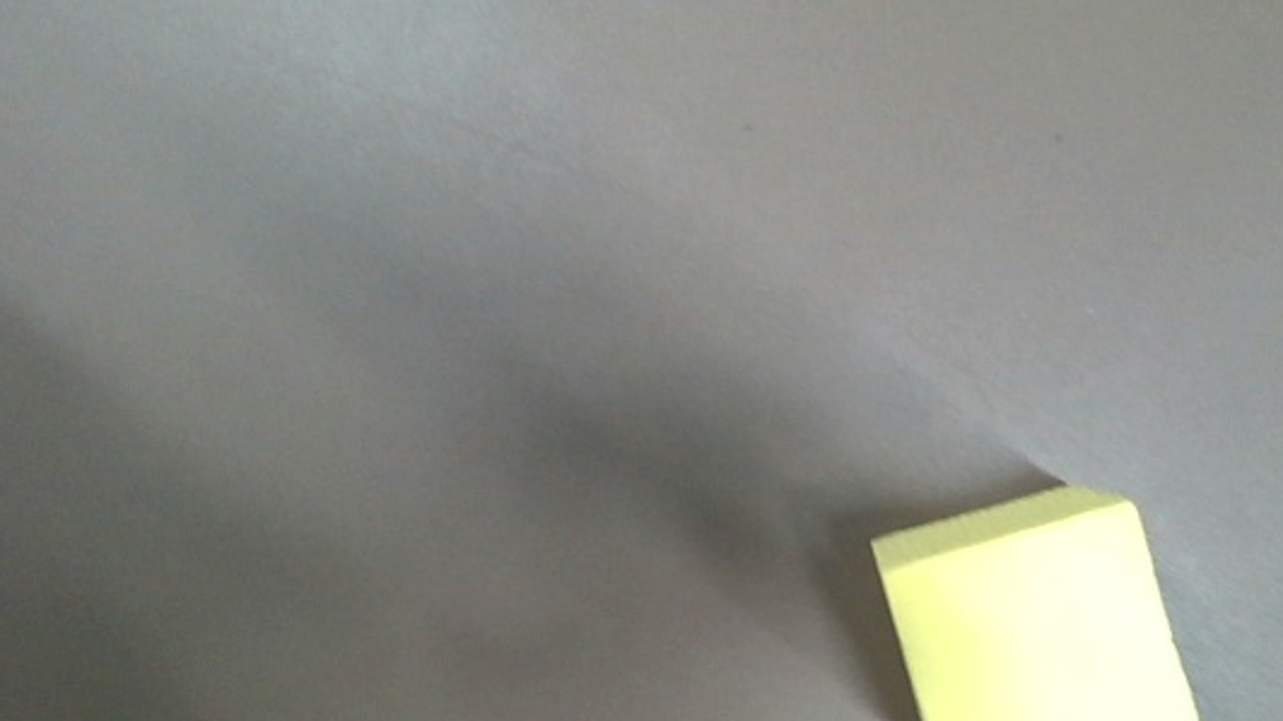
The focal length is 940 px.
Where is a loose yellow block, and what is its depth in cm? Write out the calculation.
Position in the image: (1040, 666)
Edge pixels: (912, 691), (1167, 619)
Size in pixels = sqrt((1167 - 912)**2 + (691 - 619)**2) = 265 px
Physical size ~ 6.0 cm
Depth = focal length * physical size / size in pixels = 940 * 6.0 / 265 = 21.3 cm
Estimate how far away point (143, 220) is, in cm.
29.7
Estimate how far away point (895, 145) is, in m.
0.274
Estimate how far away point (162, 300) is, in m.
0.295
